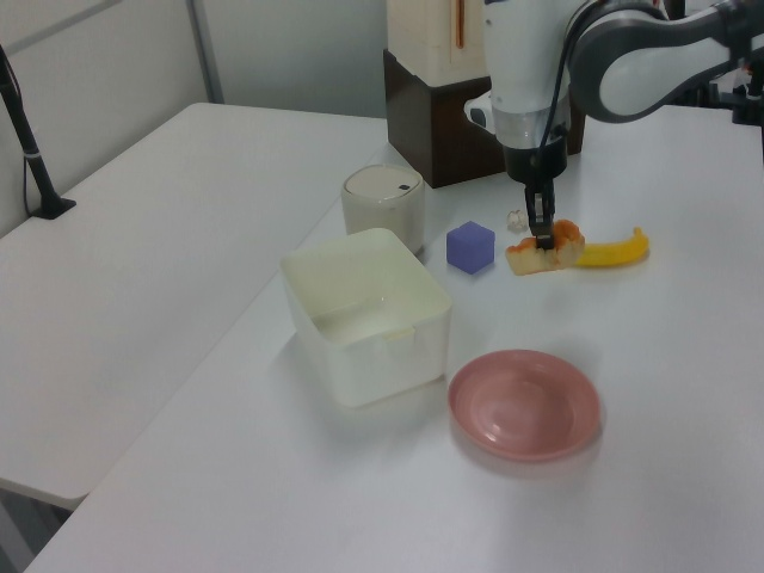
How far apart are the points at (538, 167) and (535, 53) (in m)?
0.15
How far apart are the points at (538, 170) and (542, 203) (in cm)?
4.9
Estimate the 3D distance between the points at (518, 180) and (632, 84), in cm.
22.0
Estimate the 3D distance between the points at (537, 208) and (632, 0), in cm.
25.5
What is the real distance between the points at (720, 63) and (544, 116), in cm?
18.4
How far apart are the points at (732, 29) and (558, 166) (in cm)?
24.5
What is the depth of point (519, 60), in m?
0.77
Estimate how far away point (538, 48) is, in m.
0.76
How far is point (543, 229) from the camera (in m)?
0.91
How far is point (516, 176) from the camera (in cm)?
88.5
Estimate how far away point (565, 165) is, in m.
0.88
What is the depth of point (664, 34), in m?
0.68
